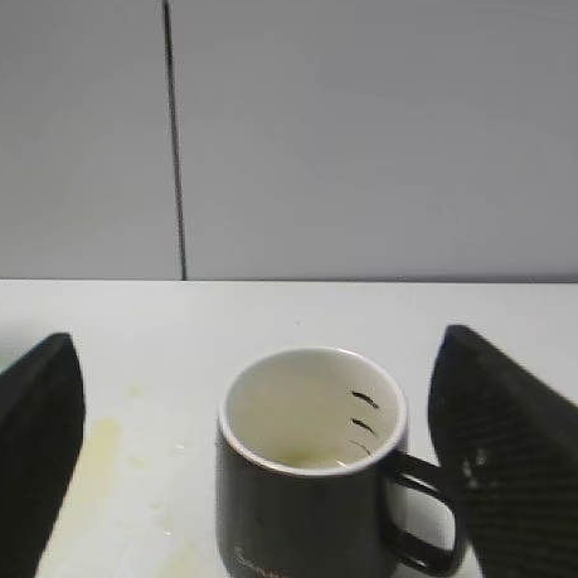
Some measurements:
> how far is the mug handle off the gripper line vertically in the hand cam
10.4 cm down
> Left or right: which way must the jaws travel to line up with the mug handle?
right
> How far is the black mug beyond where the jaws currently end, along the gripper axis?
14.1 cm
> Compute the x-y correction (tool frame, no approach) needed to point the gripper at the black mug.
2.8 cm right; 15.1 cm down
